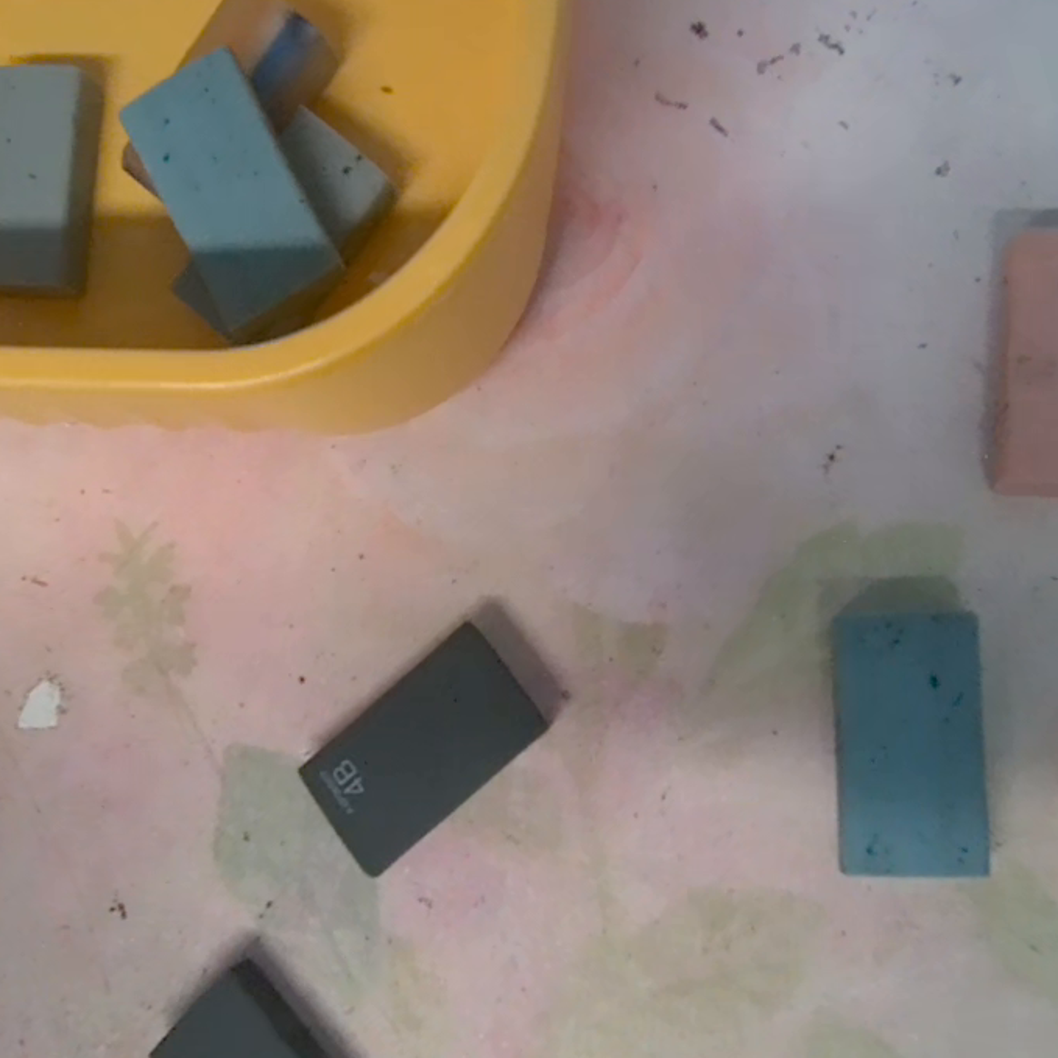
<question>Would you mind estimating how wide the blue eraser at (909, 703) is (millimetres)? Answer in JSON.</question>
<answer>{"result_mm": 25}</answer>
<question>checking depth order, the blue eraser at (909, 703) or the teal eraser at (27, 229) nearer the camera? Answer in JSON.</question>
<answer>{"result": "blue eraser"}</answer>
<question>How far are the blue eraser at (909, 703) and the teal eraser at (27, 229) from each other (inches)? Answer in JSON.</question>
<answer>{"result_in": 7.9}</answer>
